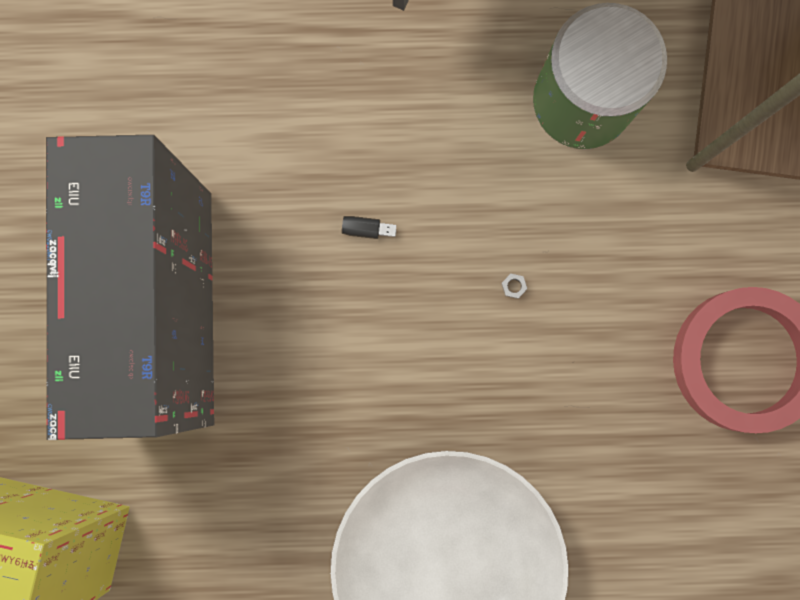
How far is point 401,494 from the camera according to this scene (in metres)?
0.794

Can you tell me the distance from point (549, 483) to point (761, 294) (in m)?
0.200

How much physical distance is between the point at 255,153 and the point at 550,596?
37.7cm

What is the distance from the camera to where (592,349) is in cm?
81.6

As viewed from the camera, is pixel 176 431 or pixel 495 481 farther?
pixel 495 481

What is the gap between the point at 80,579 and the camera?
710 mm

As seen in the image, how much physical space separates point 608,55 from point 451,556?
36.0 cm

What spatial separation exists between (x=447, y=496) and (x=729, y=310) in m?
0.238

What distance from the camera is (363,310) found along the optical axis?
0.818 m

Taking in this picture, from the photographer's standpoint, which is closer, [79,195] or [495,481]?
[79,195]

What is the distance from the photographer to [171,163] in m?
0.679

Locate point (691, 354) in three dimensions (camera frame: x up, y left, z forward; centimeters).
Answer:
(-3.8, -20.4, 79.2)

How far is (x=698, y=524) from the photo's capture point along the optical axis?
2.646 ft

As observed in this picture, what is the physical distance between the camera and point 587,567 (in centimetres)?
80.4

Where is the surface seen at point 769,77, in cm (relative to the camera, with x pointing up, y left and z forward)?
(16.1, -26.8, 82.0)

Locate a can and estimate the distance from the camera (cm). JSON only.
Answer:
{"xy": [599, 75], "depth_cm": 72.0}

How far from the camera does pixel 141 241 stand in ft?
2.055

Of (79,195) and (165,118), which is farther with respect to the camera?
(165,118)
